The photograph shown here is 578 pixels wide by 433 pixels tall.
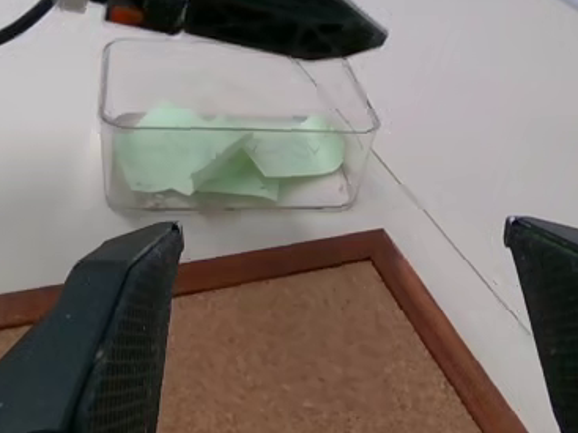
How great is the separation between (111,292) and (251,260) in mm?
227

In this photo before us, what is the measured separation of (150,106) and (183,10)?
0.18m

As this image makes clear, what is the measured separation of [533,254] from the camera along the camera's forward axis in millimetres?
93

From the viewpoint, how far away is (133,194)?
32.3cm

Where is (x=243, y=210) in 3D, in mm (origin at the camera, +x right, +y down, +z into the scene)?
(-24, -4, 331)

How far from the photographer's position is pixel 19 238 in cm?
28.9

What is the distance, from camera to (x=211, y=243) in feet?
1.01

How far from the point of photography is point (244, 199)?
33.8cm

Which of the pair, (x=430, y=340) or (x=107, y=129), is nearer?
(x=430, y=340)

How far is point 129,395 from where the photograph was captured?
0.07 metres

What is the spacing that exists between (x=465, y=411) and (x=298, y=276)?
0.10 meters

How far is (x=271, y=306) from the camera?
28.1 cm

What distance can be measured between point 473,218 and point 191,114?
178 mm

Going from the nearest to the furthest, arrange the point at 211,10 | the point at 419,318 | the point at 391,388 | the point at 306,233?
the point at 211,10 < the point at 391,388 < the point at 419,318 < the point at 306,233

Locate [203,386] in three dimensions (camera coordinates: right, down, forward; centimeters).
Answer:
(-3.3, 6.6, 24.4)

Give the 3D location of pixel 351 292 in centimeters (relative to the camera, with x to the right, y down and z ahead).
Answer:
(3.0, 3.6, 29.6)

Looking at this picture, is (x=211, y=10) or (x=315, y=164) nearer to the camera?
(x=211, y=10)

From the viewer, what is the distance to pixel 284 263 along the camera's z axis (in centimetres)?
30.2

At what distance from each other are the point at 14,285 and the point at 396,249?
183mm

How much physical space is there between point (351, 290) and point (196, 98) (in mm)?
172

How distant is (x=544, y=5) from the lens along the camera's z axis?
674 millimetres

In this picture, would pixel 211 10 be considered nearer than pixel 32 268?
Yes

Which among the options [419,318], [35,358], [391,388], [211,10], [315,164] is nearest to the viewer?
[35,358]
